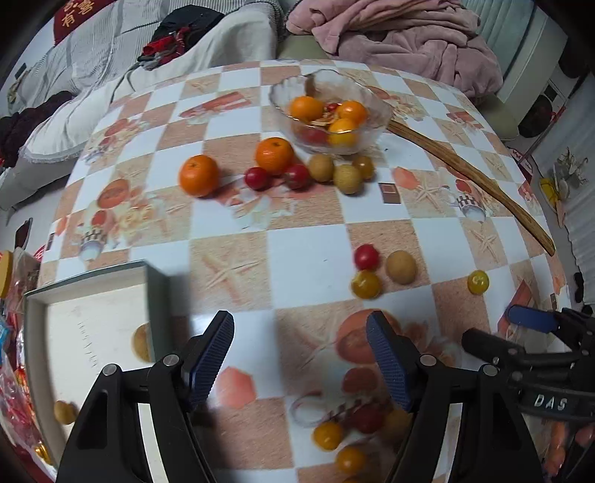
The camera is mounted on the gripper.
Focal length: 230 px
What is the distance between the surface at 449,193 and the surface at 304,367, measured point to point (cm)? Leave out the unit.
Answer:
23.1
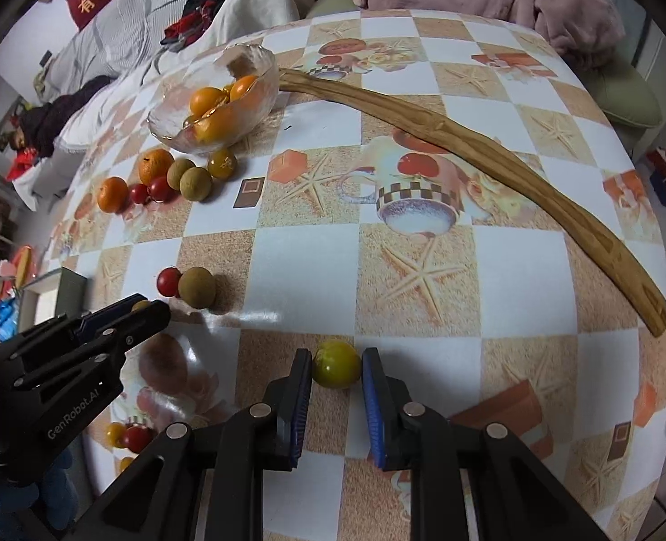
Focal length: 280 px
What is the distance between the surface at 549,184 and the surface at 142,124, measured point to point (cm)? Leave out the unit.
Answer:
46.1
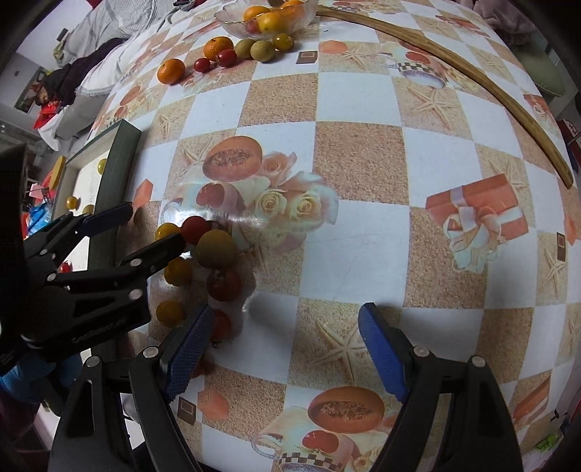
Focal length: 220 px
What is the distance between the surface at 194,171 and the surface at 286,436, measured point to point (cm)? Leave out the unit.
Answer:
22.5
